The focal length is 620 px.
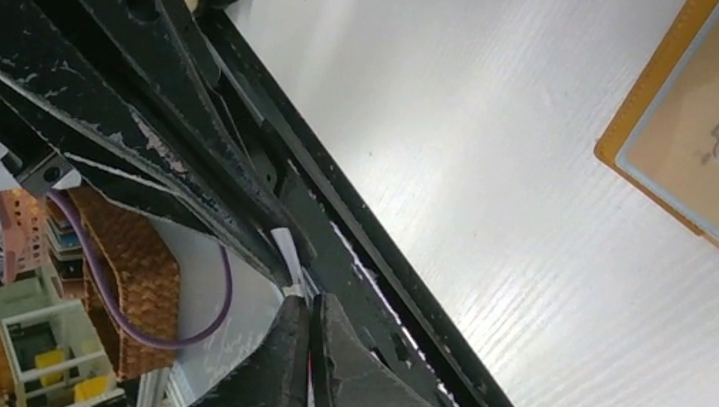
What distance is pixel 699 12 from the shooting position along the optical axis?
241 millimetres

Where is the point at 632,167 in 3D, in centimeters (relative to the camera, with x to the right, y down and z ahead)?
(11.5, -1.5, 26.9)

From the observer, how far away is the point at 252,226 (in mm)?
167

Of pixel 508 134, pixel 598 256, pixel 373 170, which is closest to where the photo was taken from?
pixel 598 256

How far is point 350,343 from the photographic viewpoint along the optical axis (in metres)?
0.107

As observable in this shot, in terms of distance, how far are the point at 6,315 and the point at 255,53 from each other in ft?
14.921

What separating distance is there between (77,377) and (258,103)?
4.405 metres

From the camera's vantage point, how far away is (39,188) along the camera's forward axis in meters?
0.197

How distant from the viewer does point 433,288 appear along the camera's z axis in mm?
397

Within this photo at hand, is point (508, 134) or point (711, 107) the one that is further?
point (508, 134)

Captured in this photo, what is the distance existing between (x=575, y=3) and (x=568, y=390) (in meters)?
0.193

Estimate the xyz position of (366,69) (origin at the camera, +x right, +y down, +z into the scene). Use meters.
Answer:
(0.004, -0.087, 0.408)

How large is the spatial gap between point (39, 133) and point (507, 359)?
0.278 metres

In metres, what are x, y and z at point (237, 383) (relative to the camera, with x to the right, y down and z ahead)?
(-0.018, 0.026, 0.088)

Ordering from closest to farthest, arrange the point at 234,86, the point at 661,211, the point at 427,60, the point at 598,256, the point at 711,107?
the point at 711,107
the point at 661,211
the point at 598,256
the point at 427,60
the point at 234,86

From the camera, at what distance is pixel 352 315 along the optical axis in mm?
473

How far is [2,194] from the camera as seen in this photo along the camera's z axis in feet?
2.643

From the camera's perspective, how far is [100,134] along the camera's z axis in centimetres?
15.1

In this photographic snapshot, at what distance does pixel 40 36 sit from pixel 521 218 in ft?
0.827

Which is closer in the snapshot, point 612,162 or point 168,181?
point 168,181

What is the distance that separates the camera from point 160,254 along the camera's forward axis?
75.3 centimetres

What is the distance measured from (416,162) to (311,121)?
0.380ft

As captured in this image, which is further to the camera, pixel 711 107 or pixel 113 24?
pixel 711 107
